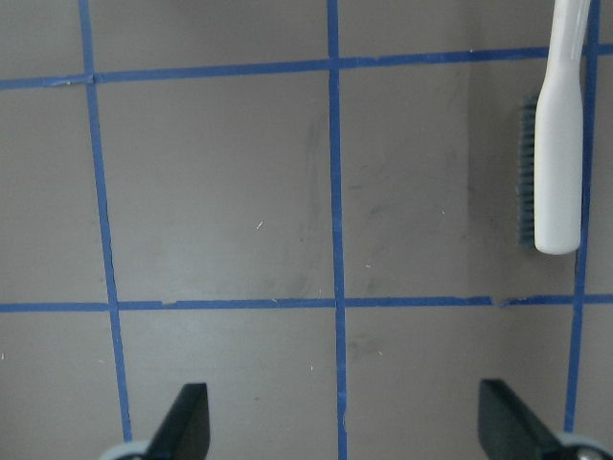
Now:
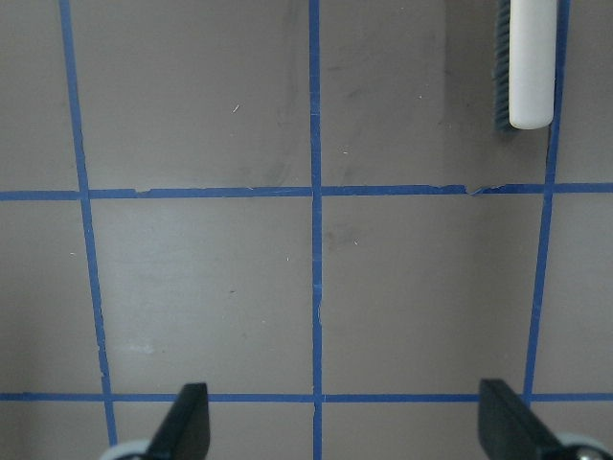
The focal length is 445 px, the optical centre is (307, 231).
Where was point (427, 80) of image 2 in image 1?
[450, 196]
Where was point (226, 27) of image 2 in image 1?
[249, 149]
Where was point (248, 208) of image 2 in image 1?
[272, 319]
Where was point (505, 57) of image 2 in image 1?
[530, 178]
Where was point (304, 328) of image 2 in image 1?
[329, 435]
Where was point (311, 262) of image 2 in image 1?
[336, 371]
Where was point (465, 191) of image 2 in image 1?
[491, 302]
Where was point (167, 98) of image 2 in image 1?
[192, 216]
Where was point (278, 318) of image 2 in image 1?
[303, 425]
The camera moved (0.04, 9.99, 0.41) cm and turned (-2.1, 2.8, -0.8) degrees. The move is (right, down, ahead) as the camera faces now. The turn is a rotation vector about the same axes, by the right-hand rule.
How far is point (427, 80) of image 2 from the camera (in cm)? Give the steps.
Match in image 1: (450, 196)
Lens distortion: small
Without the rotation = (450, 196) rotated by (2.1, -2.8, 0.8) degrees = (427, 182)
Parallax in y = 182 - 80 = 102 px
Pixels from centre = 182 - 231 = -49 px
Depth = (focal length * move down - pixels from centre * move ahead) / parallax = (445 * 9.99 - (-49) * 0.41) / 102 = (4445.55 - (-20.09)) / 102 = 4465.64 / 102 = 43.8 cm
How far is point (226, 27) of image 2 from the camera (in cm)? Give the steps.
Match in image 1: (249, 149)
Lens distortion: small
Without the rotation = (249, 149) rotated by (2.1, -2.8, 0.8) degrees = (227, 130)
Parallax in y = 130 - 27 = 103 px
Pixels from centre = 130 - 231 = -101 px
Depth = (focal length * move down - pixels from centre * move ahead) / parallax = (445 * 9.99 - (-101) * 0.41) / 103 = (4445.55 - (-41.41)) / 103 = 4486.96 / 103 = 43.6 cm
